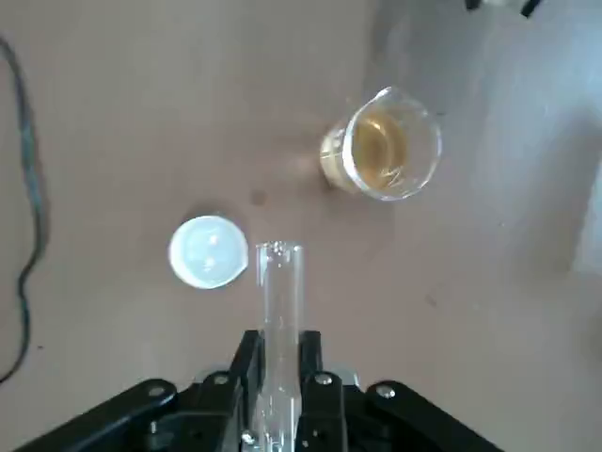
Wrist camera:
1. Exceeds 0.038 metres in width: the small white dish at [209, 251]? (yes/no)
Yes
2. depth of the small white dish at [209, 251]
0.333 metres
